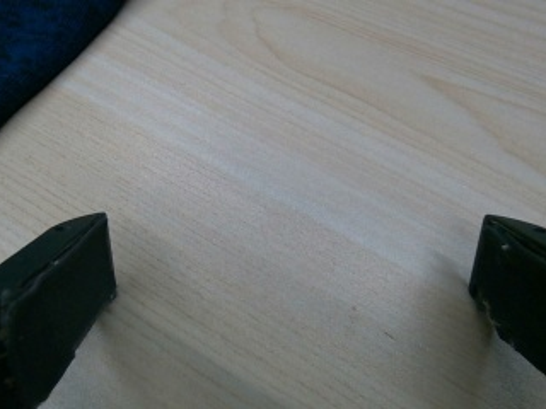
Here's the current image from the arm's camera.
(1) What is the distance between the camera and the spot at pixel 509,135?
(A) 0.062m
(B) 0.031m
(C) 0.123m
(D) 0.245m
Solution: C
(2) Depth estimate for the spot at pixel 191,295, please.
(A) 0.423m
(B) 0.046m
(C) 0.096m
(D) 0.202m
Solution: C
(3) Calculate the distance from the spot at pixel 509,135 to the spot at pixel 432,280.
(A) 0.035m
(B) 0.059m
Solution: B
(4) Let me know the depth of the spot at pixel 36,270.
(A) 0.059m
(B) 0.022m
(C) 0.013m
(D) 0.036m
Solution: A
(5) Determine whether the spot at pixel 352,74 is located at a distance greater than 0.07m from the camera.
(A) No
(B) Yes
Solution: B
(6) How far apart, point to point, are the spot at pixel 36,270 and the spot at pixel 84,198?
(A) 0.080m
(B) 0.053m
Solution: B
